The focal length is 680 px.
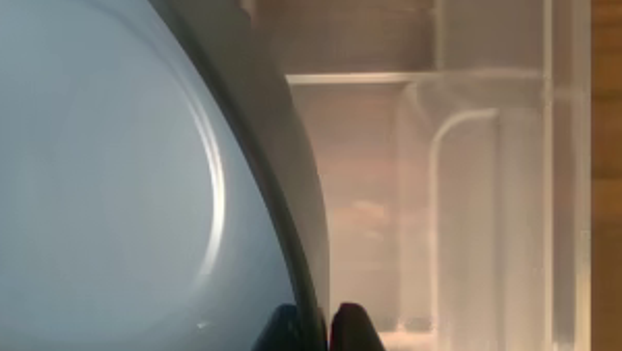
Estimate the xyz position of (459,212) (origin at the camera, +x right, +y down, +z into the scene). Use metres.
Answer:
(0.058, 0.014, 0.268)

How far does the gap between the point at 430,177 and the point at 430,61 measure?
4.6 centimetres

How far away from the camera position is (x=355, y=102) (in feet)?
0.863

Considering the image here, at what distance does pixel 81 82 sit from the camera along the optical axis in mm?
144

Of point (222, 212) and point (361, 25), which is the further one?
point (361, 25)

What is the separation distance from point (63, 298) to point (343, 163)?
0.134 meters

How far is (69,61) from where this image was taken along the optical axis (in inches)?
5.64

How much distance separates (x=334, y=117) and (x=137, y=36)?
0.132 meters

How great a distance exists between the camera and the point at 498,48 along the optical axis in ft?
0.842

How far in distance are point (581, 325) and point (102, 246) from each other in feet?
0.643

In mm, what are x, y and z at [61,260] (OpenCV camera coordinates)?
(-57, 19, 156)

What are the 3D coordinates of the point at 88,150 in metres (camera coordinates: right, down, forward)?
(-0.049, -0.006, 0.148)

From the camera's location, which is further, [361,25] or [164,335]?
[361,25]

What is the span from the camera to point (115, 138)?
14.8 centimetres

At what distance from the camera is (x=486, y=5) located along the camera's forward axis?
25.5 cm

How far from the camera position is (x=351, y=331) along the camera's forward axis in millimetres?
86

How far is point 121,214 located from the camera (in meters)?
0.152

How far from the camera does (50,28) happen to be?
14.1 cm

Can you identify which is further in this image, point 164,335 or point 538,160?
point 538,160

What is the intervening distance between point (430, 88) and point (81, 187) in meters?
0.152

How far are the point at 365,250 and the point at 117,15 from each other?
0.161 m
